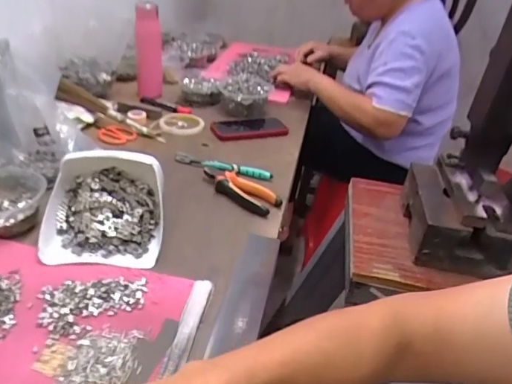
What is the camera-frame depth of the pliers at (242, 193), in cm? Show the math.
Edges: (203, 168), (281, 207)
Real size parallel to the image plane ≈ 14.7 cm
Size in pixels = √((281 - 203)² + (207 - 168)²) = 87 px
Focal length ≈ 420 px
Distance from the camera = focal length × real size / size in pixels = 420 × 14.7 / 87 = 71.0 cm
